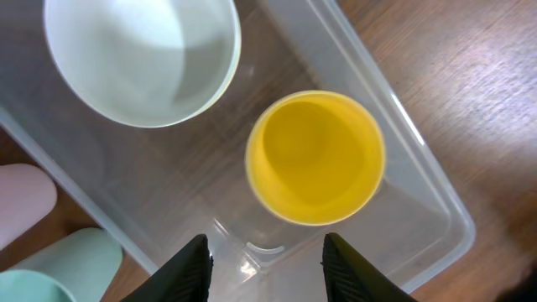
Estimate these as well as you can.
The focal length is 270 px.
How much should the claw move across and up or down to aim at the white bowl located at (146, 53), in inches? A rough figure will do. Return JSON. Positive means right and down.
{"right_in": -4, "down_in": -2}
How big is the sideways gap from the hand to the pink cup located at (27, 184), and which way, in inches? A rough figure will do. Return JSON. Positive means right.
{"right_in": -8}
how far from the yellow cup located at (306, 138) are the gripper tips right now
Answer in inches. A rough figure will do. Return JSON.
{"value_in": 6}
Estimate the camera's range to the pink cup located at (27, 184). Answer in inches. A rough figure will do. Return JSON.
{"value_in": 9}
